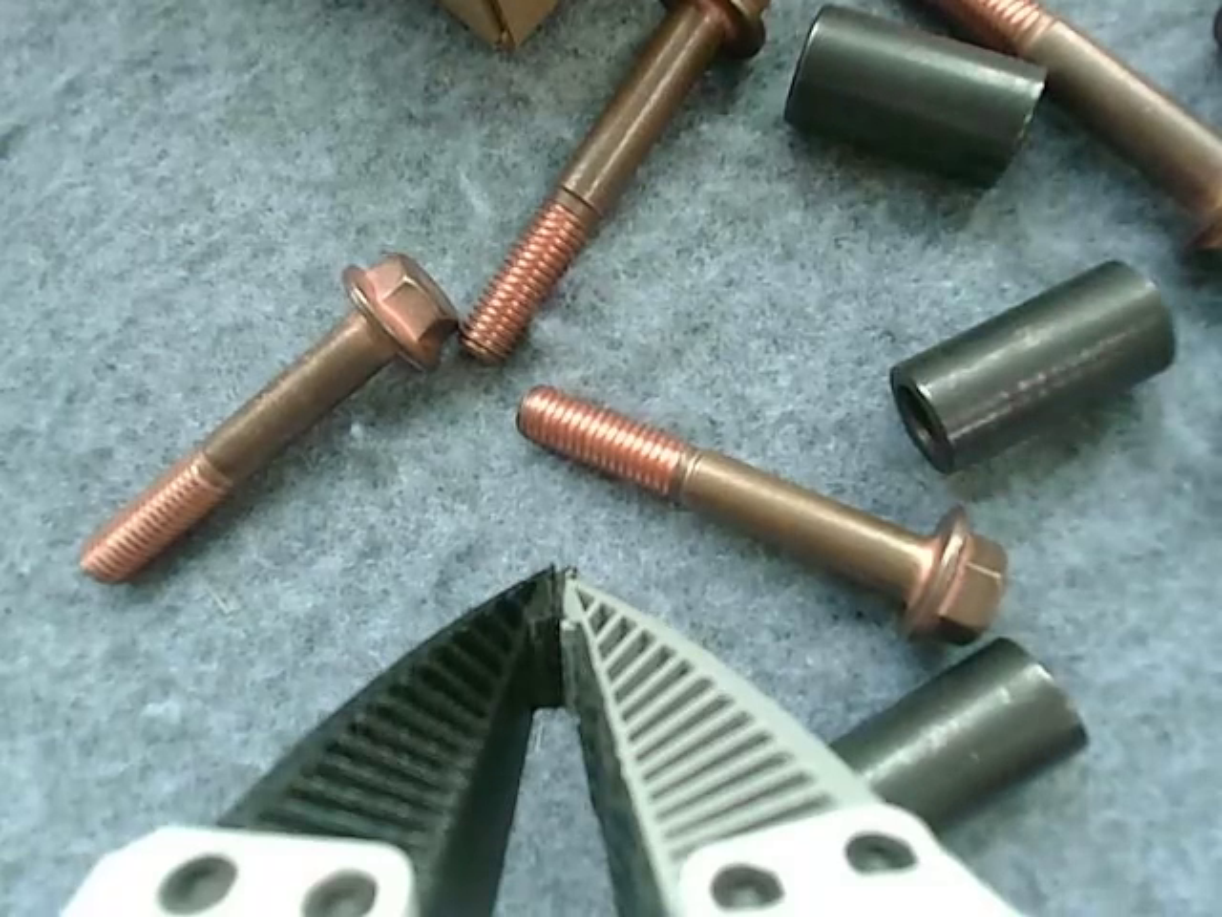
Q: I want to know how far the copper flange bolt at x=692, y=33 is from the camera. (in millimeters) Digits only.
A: 136
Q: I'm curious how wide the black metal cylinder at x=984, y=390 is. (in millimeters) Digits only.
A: 16
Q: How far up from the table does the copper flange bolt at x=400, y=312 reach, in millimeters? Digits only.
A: 18
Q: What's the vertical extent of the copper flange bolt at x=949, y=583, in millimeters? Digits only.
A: 16
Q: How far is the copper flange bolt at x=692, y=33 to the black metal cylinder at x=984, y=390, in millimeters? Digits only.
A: 71
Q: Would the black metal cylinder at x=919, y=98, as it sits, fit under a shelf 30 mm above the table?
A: Yes
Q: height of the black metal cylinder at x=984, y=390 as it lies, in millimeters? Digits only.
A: 16
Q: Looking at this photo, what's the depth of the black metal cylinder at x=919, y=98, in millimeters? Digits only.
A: 126
